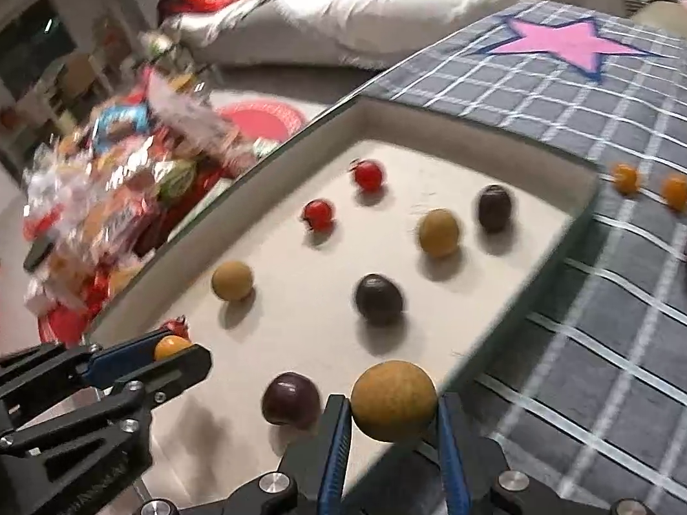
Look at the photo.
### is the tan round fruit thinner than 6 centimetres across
Yes.

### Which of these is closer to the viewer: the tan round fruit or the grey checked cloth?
The tan round fruit.

